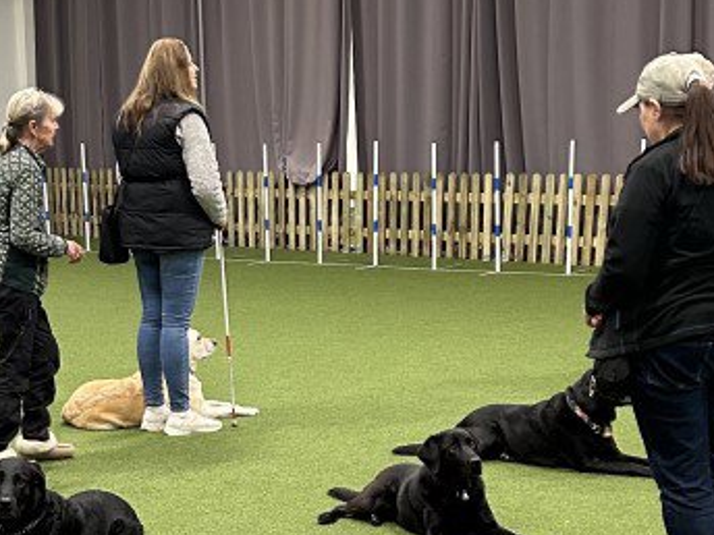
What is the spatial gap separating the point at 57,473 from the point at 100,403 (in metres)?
0.77

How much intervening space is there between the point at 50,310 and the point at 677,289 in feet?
23.8

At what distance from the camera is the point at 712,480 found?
11.7ft

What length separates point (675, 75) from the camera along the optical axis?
11.0ft

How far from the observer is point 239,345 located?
8.39 m

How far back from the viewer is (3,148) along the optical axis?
5301 mm

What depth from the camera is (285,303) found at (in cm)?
1021

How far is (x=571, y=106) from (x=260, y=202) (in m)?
3.57

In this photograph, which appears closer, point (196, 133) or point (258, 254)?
point (196, 133)

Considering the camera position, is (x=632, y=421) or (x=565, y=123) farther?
(x=565, y=123)

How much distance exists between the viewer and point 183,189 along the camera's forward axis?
5637 millimetres

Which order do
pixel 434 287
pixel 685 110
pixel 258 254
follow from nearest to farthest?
pixel 685 110
pixel 434 287
pixel 258 254

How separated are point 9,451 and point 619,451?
8.01 feet

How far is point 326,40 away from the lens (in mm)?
13787

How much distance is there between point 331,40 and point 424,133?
4.55 feet

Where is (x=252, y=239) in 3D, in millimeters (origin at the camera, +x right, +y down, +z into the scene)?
(-1104, -294, 14492)

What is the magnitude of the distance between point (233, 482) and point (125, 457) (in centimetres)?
61

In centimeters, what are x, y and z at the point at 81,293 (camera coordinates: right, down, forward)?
(-218, 20, 1083)

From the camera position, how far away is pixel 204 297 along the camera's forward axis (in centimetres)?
1061

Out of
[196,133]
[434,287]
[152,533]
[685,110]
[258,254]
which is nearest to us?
[685,110]

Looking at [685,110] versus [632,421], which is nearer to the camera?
[685,110]

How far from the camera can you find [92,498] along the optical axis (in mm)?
4201

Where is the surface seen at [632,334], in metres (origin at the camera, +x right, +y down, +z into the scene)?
(0.67, 0.17, 3.45)
